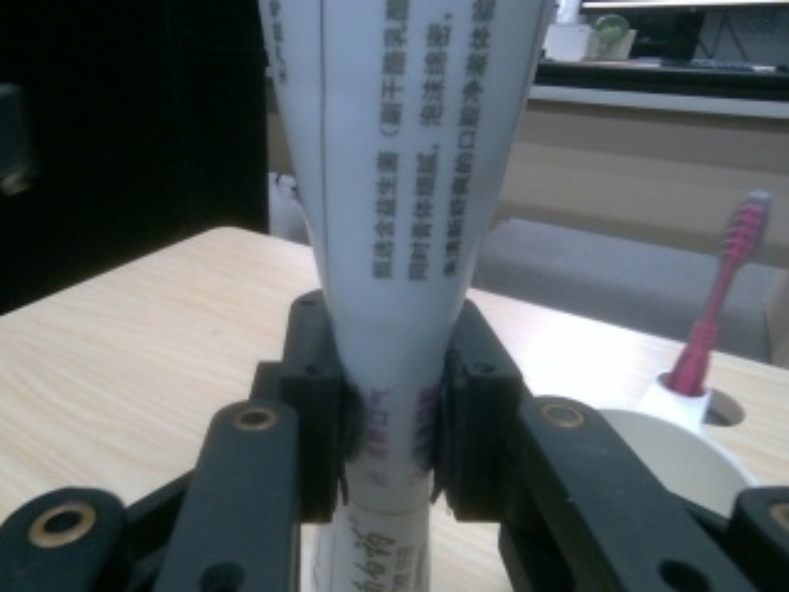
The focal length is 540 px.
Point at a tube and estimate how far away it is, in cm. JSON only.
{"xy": [400, 75], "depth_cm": 5.0}
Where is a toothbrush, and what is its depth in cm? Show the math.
Pixel: (745, 228)
Edge pixels: (682, 393), (759, 189)
Apparent size = √((759 − 682)² + (393 − 189)²) = 218 px
Actual size ≈ 9.0 cm
Depth = focal length × actual size / apparent size = 540 × 9.0 / 218 = 22.3 cm
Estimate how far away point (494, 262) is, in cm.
203.2
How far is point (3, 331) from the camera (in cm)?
46.9
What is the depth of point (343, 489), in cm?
8.9
